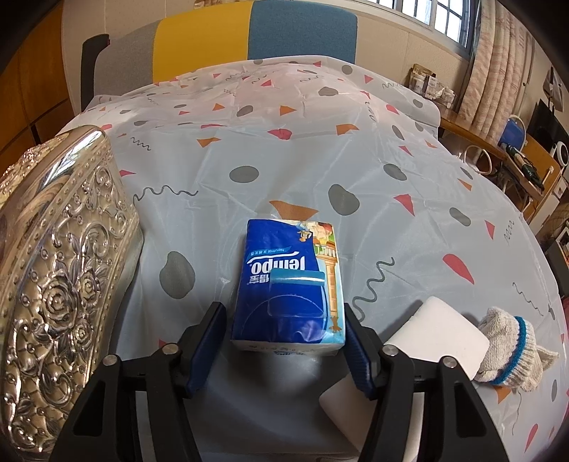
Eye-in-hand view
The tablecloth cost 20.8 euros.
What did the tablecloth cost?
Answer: 20.8 euros
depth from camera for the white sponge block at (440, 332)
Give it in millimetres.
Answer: Approx. 96 mm
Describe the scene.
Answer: A table covered with a pale cloth patterned in grey, red and orange shapes holds a small blue packet between dark gripper fingers. An ornate silver-coloured metal object is on the left, with a white block and a knitted item on the right. Behind the table are yellow and blue-grey panels, a window and a curtain.
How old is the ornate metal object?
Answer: The photo doesn't show how old the ornate metal object is.
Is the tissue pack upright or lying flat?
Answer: The tissue pack is standing upright.
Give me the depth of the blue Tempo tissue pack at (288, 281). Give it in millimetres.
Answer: Approx. 104 mm
